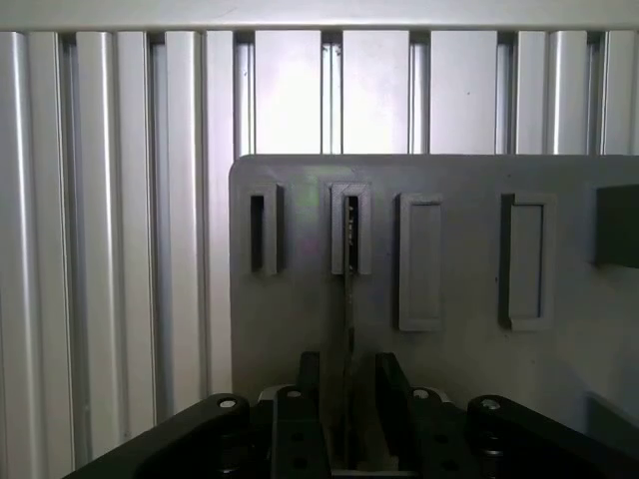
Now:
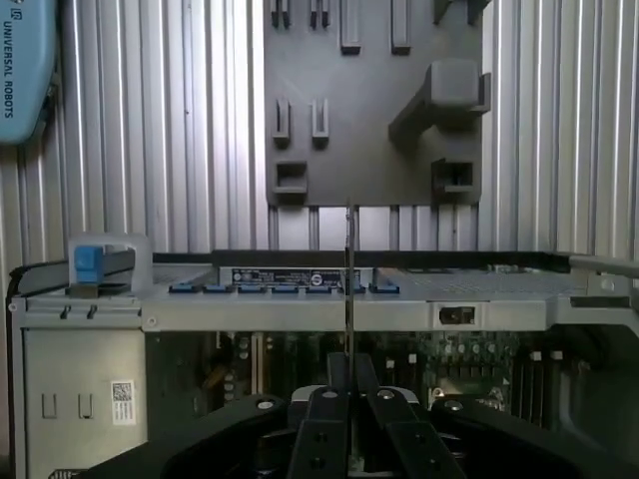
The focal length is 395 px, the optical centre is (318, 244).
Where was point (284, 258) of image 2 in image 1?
out of view
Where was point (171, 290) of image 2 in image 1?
out of view
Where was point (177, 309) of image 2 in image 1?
out of view
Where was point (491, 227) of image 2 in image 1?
out of view
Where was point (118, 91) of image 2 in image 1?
out of view
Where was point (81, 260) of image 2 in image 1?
out of view
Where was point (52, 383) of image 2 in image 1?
out of view
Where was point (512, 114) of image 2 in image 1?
out of view
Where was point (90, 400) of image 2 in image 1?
out of view
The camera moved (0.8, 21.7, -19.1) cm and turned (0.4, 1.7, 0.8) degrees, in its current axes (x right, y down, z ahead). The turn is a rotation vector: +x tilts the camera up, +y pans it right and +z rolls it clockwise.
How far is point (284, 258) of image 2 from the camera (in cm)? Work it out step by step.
Same point in image 1: out of view, so can't triangulate
Depth: about 36.6 cm
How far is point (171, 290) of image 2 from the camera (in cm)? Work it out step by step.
Same point in image 1: out of view, so can't triangulate
Depth: about 23.2 cm
